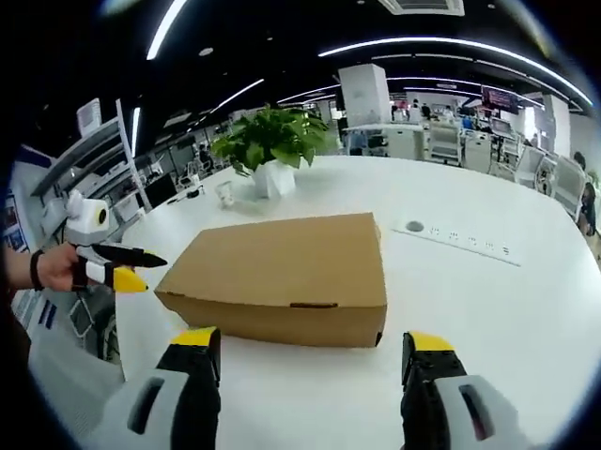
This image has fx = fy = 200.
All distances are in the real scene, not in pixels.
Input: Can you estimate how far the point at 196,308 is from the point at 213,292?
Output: approximately 4.9 centimeters
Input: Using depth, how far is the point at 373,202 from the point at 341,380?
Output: approximately 42.4 centimeters
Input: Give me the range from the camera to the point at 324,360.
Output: approximately 19.5 centimeters
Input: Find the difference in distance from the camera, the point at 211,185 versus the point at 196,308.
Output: approximately 92.1 centimeters
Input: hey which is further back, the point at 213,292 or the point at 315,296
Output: the point at 213,292
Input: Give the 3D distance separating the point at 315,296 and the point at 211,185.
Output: approximately 122.9 centimeters
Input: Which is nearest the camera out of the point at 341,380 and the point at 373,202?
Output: the point at 341,380
